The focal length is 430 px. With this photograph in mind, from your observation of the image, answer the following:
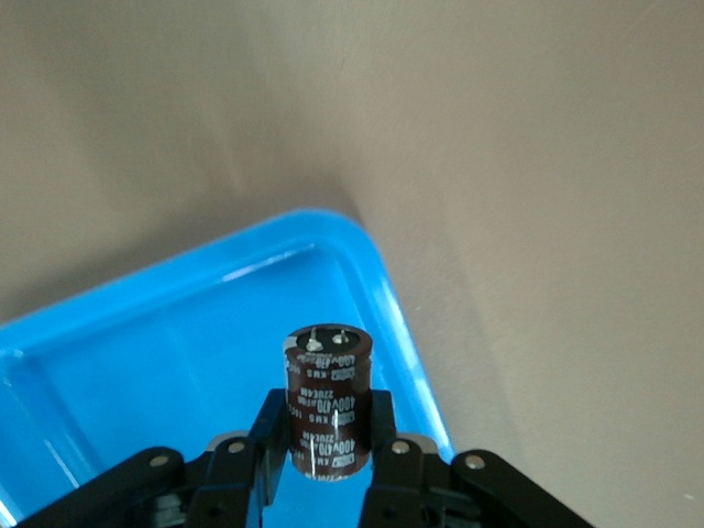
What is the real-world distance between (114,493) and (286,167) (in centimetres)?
17.2

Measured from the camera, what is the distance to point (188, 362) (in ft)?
0.84

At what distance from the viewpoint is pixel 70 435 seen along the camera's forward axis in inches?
10.52

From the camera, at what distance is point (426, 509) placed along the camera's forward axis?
105 mm

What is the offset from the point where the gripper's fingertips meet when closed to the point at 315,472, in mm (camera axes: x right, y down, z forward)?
(-3, 5, -23)

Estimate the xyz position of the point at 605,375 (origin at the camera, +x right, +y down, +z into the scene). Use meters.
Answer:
(0.158, 0.068, 0.267)

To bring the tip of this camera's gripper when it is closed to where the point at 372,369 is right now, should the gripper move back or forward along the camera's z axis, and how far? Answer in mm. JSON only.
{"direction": "forward", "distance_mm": 95}

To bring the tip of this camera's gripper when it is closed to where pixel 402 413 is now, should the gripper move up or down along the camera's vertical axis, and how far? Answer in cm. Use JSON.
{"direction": "down", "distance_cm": 2.7}

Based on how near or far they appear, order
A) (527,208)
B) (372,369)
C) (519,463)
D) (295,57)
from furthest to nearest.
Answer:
(519,463) > (372,369) > (527,208) > (295,57)

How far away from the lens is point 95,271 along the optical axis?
243mm

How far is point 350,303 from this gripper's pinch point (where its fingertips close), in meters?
0.09

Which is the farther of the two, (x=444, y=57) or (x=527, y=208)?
(x=527, y=208)

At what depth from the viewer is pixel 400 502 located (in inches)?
3.49

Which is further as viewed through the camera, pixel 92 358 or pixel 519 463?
pixel 519 463

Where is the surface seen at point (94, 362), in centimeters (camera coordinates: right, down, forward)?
(-15.7, 5.6, 25.4)

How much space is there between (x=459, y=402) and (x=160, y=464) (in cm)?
20.3

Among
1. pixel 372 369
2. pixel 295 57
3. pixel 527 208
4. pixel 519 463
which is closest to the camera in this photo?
pixel 295 57

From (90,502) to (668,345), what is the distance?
305 millimetres

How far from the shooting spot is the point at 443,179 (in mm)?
234

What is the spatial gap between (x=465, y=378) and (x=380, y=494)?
0.19 m

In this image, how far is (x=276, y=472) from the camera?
0.13 m

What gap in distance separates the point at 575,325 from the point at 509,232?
73mm

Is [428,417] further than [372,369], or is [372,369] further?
[372,369]

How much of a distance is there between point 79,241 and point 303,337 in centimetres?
16.9

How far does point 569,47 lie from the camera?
0.714 feet

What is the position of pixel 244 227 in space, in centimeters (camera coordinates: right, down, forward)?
(-6.2, -2.3, 23.8)

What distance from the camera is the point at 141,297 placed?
21.1 centimetres
